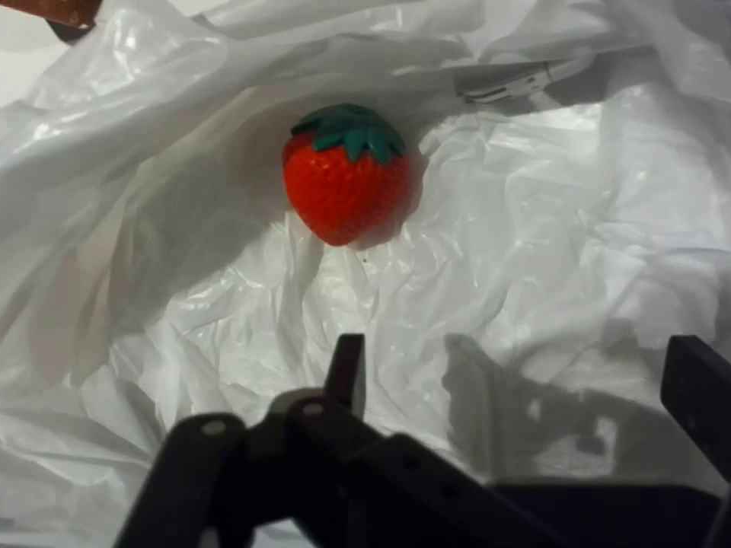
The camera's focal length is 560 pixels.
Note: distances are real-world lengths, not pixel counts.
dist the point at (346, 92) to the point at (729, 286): 13.8cm
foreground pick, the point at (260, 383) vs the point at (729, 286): The point at (729, 286)
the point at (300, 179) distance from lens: 18.6cm
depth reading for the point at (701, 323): 17.5cm
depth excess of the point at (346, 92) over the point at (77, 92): 3.3cm
